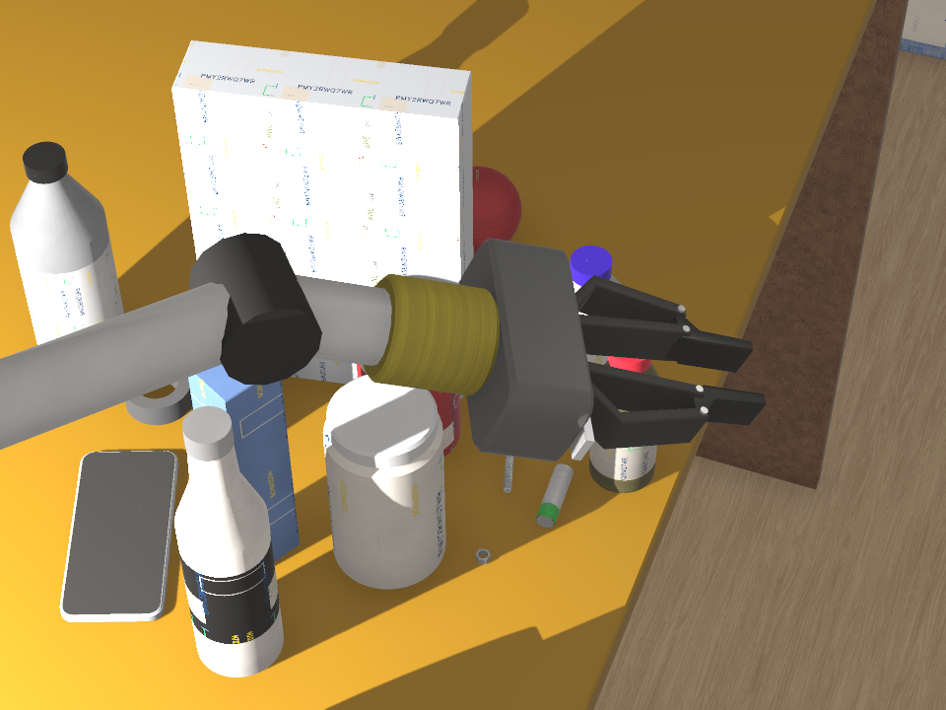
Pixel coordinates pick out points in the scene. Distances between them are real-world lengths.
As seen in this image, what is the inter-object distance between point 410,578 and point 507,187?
0.358 meters

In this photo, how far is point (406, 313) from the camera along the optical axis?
1.125 m

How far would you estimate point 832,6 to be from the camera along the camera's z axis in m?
1.913

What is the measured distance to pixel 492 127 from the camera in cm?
180.6

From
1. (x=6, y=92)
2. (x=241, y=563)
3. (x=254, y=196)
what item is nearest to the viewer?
(x=241, y=563)

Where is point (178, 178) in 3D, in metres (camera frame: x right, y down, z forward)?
(-0.246, -0.147, 1.765)

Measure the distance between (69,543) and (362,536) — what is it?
0.222m

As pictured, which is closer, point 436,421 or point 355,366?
point 436,421

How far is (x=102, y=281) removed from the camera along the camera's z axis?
154.7cm

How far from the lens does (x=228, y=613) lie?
1.378m

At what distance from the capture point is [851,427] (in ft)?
9.143

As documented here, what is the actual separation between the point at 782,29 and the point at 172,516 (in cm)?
74.1

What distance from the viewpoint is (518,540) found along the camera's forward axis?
151.0 centimetres

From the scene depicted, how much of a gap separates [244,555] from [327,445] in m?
0.103

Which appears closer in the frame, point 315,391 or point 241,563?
point 241,563

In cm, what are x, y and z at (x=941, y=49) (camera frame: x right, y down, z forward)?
(72.7, -47.3, 326.9)

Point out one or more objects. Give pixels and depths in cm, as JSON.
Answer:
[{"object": "box", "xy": [329, 164], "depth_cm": 144.1}, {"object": "jar", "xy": [385, 482], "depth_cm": 138.6}]

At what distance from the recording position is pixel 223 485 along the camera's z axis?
4.279 feet
